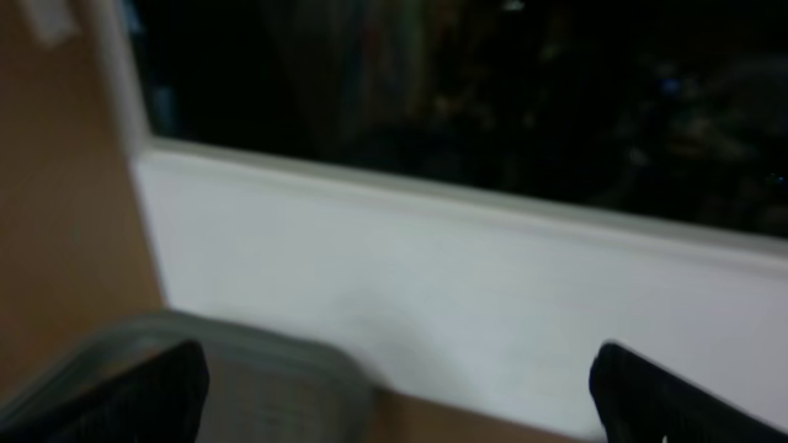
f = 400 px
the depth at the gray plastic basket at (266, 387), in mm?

434 mm

